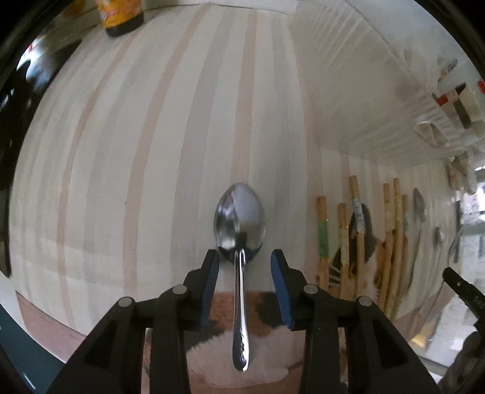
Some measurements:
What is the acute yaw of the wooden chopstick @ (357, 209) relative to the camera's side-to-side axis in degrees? 87
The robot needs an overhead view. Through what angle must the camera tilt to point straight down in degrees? 13
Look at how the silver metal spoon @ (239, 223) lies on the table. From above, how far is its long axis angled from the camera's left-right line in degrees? 90
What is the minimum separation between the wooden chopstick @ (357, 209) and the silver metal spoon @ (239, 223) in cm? 9.0
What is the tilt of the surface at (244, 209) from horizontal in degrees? 11
